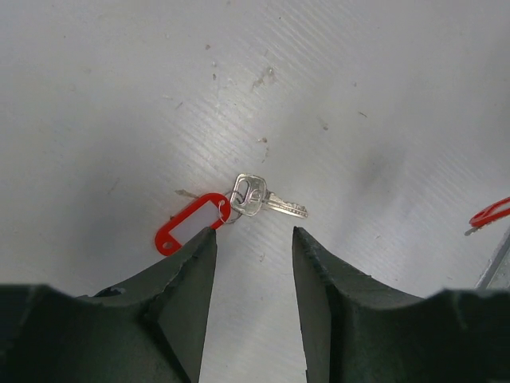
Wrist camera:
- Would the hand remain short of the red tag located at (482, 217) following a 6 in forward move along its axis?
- No.
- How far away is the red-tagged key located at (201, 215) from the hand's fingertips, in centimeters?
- 4.6 cm.
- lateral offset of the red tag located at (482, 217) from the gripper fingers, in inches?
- Right by 7.2 in.
